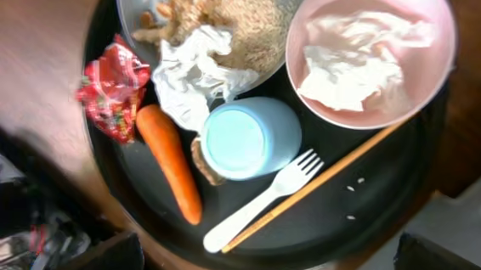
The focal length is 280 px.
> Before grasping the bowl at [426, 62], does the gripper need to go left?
Nope
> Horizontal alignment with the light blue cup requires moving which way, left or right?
left
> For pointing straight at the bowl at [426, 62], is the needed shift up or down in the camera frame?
up
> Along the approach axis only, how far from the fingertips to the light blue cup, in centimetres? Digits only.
11.2
